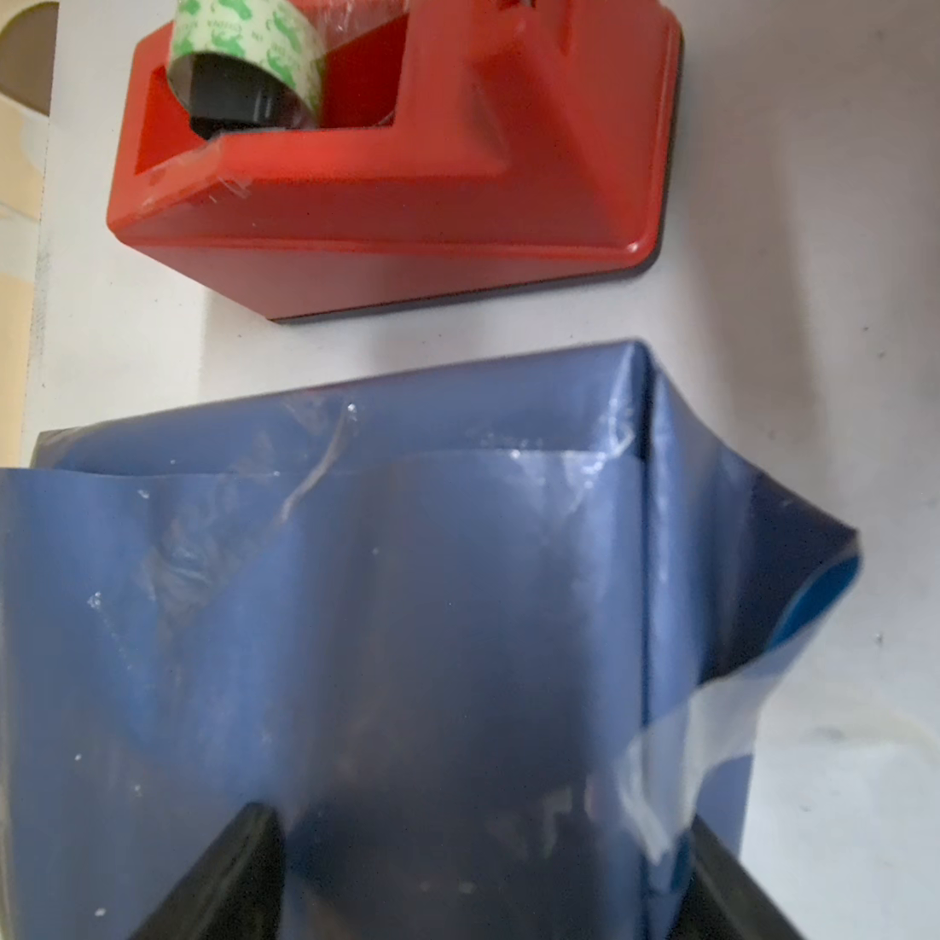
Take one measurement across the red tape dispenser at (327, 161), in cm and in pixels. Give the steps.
Actual size ≈ 15.6 cm
Edge pixels: (113, 184), (672, 126)
Size in the image = √((672 − 113)² + (184 − 126)²) = 562 px
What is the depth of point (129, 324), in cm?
29.9
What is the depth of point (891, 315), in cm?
11.8
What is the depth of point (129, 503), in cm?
12.0
